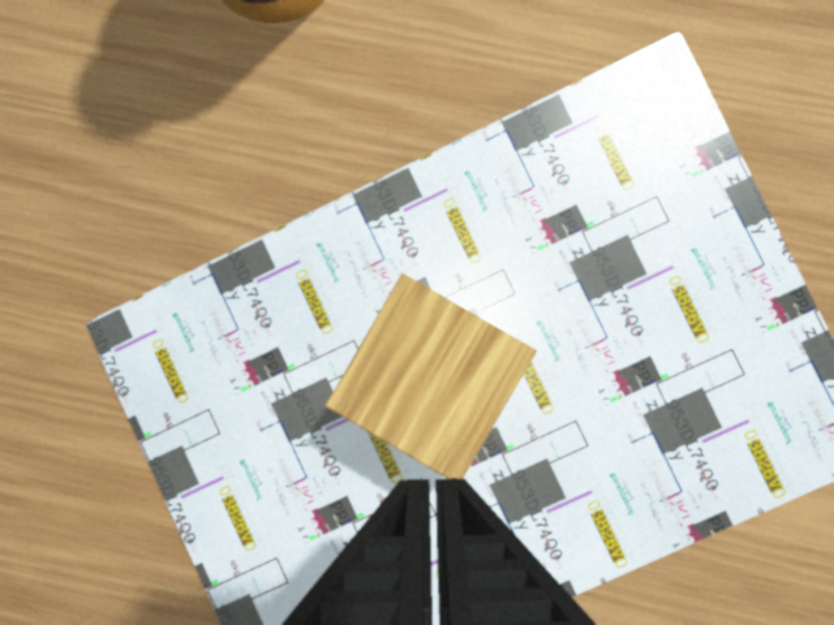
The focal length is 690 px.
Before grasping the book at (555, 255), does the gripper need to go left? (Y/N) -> N
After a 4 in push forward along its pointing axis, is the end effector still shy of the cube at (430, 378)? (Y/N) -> N
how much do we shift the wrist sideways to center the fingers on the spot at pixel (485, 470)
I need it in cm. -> That's 1.7 cm to the right.
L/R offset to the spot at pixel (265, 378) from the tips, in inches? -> It comes to 2.0 in to the left.
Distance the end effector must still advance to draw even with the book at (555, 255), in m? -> 0.097 m along the approach axis.
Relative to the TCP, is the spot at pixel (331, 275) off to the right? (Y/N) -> N
